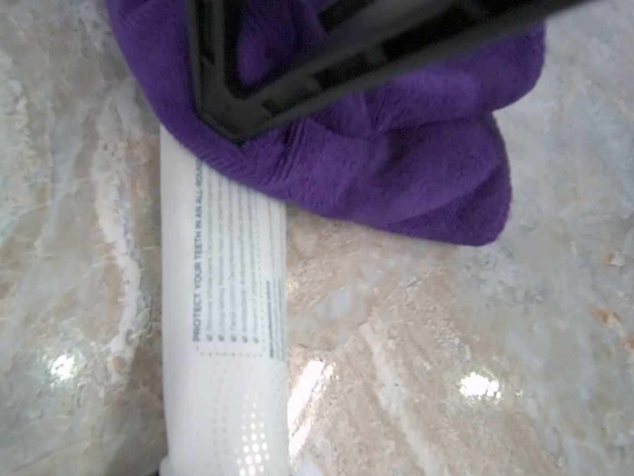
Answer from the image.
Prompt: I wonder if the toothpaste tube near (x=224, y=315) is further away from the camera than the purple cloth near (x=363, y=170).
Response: No.

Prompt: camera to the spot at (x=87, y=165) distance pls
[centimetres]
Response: ~10.1 cm.

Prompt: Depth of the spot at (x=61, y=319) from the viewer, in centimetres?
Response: ~8.6 cm.

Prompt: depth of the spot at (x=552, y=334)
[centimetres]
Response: ~17.2 cm.

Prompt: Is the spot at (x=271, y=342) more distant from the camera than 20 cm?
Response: No.

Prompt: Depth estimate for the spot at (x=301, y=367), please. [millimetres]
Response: ~116 mm.

